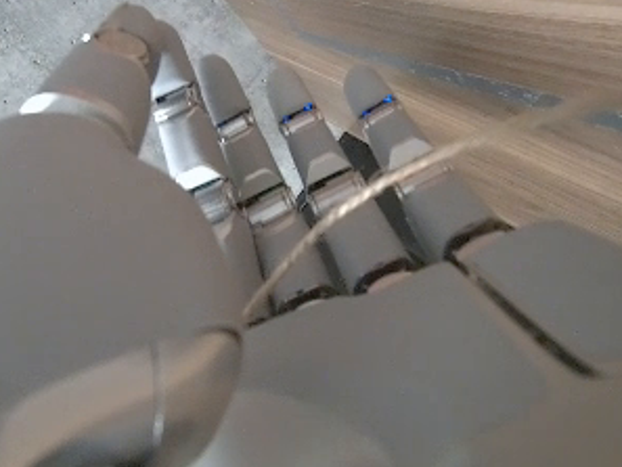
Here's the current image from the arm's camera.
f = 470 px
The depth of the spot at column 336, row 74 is 61.3 centimetres.
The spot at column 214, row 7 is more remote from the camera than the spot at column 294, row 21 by 17.0 centimetres.
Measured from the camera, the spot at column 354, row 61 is 52.8 centimetres away.
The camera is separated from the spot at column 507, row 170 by 46.4 centimetres.
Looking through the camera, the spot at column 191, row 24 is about 72.9 centimetres away.
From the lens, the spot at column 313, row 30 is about 54.5 centimetres away.
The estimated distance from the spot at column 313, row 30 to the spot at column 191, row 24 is 28.7 centimetres.
